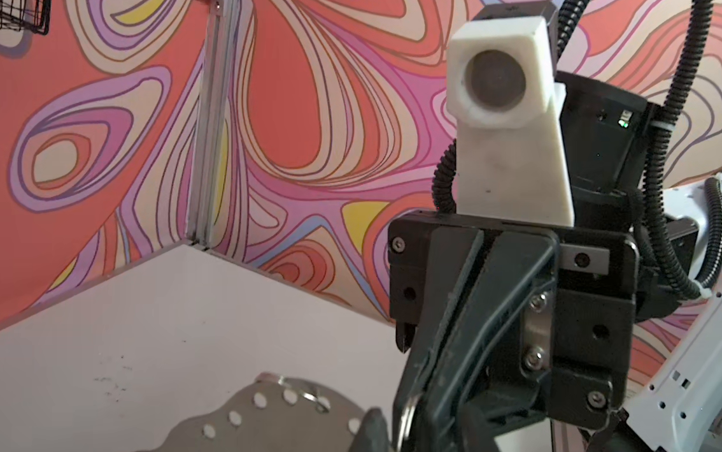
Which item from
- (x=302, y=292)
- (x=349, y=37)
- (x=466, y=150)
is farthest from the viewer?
(x=302, y=292)

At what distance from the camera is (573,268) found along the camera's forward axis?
0.523ft

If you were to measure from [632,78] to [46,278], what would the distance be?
35.54 inches

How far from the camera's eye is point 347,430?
5.49 inches

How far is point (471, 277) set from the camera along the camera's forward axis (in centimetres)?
15.3

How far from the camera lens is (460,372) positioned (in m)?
0.116

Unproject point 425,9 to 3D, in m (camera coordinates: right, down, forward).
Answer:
(0.108, -0.328, 0.663)

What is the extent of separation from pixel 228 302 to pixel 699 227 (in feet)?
2.178

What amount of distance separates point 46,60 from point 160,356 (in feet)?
1.256

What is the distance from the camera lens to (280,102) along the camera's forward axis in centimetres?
81.3

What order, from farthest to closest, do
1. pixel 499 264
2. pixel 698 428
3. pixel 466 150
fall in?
pixel 698 428 → pixel 466 150 → pixel 499 264

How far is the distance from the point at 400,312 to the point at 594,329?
0.277 feet

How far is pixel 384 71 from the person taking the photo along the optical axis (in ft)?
2.354

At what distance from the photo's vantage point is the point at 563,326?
163mm

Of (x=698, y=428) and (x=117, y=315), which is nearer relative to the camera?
(x=698, y=428)

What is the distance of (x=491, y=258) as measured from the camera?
0.485 ft

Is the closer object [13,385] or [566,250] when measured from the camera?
[566,250]

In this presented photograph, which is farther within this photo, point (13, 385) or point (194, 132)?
point (194, 132)

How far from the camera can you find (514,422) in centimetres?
14.7

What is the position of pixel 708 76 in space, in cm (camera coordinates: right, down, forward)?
(50.8, -20.2, 54.1)

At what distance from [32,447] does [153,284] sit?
0.954 ft

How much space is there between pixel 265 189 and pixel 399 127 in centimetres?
30.3

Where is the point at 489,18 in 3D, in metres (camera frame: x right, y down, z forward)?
(0.046, -0.068, 0.140)
